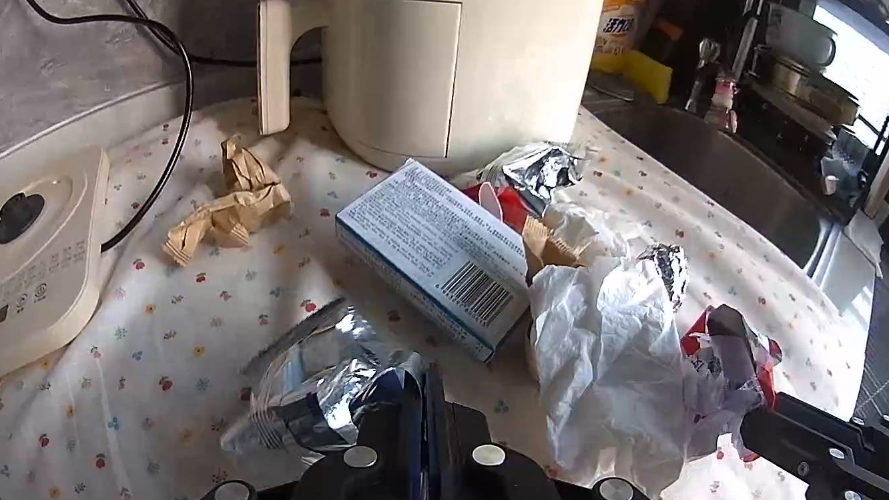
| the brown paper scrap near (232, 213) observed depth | 0.227 m |
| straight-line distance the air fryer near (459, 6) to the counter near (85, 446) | 0.314 m |
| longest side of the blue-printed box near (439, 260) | 0.103 m |
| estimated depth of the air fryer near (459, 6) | 0.201 m |
